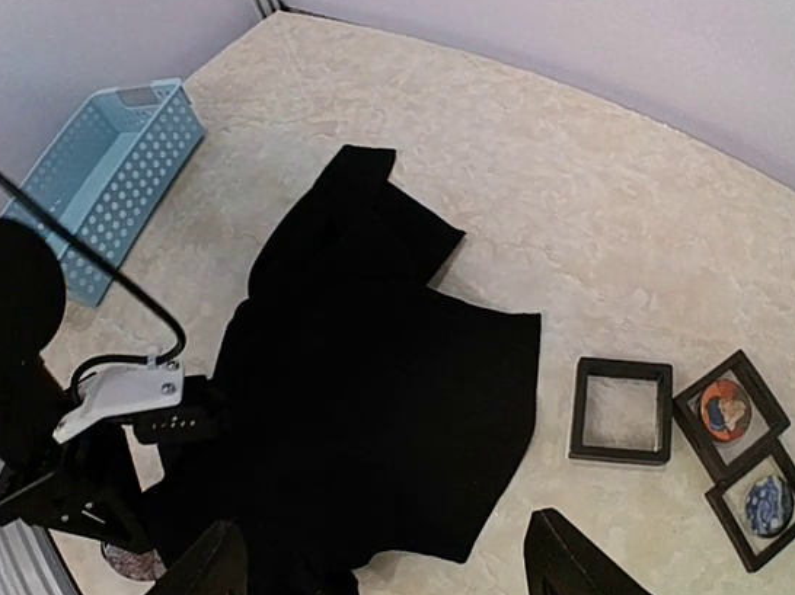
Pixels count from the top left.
Distance of the garment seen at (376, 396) from the gripper fingertips (cm)?
about 26.8 centimetres
